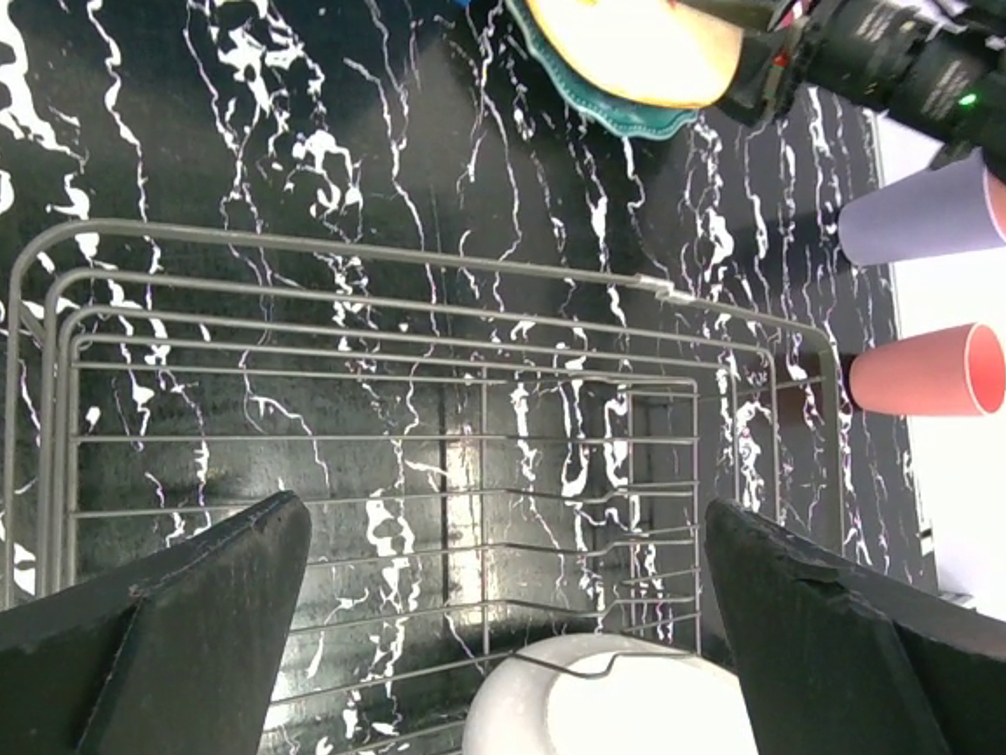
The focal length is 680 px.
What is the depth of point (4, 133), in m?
0.277
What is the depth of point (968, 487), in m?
0.733
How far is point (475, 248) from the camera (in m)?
0.404
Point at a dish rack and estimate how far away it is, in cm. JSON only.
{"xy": [506, 454], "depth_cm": 40.8}
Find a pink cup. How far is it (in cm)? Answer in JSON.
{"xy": [940, 374], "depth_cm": 54.4}
